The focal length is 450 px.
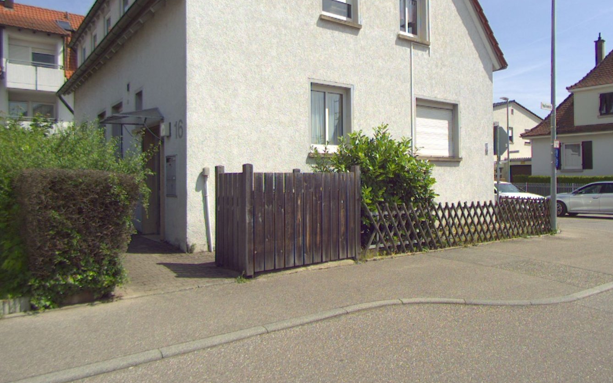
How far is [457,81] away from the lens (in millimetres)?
11870

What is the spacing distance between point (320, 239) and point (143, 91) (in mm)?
5059

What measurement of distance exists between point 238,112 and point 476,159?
7.40 metres

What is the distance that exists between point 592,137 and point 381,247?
25.9 metres

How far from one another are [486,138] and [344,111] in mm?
5226

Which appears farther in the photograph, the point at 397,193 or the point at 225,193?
the point at 397,193

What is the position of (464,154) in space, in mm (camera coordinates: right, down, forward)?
(4256, -974, 12095)

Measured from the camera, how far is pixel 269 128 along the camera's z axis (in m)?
8.52

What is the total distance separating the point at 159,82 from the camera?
8.44 meters

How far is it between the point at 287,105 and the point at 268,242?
11.0 ft

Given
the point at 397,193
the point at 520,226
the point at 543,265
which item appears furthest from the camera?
the point at 520,226

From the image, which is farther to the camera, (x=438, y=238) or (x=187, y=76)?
(x=438, y=238)

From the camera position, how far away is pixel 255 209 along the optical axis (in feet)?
20.2

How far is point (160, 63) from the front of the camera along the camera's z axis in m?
8.38

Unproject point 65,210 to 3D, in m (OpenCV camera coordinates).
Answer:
(-2.52, 0.18, 4.76)

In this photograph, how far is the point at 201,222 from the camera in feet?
25.4

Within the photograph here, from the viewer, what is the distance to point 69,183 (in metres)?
4.72

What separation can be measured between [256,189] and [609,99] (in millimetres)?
32291

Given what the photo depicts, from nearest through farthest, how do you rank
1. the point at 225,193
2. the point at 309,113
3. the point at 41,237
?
the point at 41,237 < the point at 225,193 < the point at 309,113

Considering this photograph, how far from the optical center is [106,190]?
490 cm

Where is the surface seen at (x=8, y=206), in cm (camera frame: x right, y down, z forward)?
(-328, 15, 501)

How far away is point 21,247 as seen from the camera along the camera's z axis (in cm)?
461

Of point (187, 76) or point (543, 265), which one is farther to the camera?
point (187, 76)
